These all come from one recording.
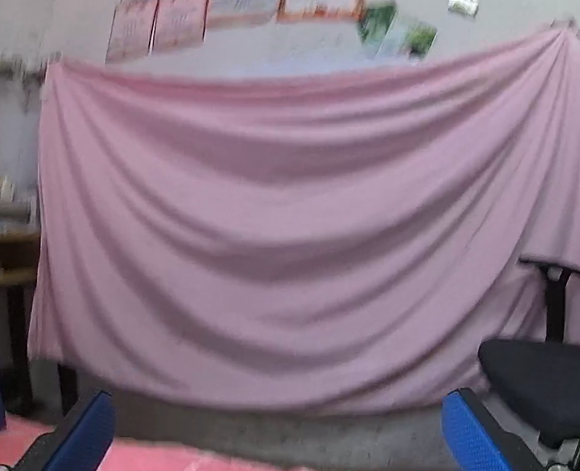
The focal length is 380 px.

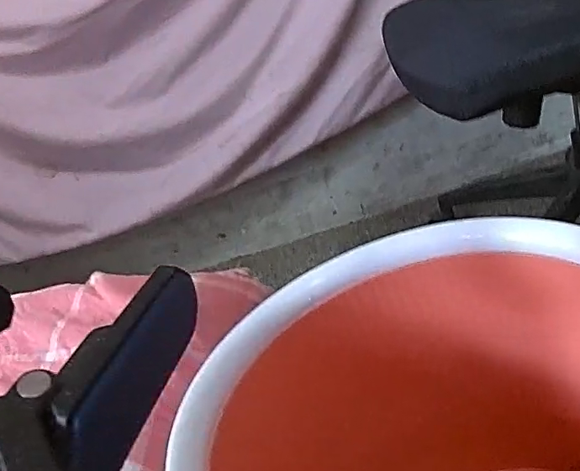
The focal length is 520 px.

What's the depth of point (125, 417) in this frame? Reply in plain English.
Point (125, 417) sits 0.087 m from the camera.
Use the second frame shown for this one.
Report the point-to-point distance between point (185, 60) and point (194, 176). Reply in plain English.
The estimated distance from point (194, 176) to point (185, 60) is 0.244 m.
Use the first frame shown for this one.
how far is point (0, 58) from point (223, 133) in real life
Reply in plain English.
Straight-line distance, point (223, 133) to point (0, 58): 1.009 m.
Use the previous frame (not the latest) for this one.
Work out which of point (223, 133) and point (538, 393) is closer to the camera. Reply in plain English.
From the camera's viewpoint, the closer of point (223, 133) and point (538, 393) is point (538, 393).
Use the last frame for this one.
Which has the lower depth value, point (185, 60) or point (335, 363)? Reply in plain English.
For point (185, 60) versus point (335, 363), closer to the camera is point (335, 363).
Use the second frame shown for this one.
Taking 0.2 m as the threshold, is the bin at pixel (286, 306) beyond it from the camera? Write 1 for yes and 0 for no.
1
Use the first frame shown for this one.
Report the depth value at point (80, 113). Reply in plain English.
In camera coordinates, point (80, 113) has a depth of 1.094 m.
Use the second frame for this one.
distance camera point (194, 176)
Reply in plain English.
The estimated depth of point (194, 176) from the camera is 1.091 m.
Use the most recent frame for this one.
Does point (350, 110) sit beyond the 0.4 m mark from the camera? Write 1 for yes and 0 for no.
1
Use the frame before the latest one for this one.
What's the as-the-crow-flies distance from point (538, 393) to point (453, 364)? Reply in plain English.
The direct distance between point (538, 393) and point (453, 364) works out to 0.434 m.
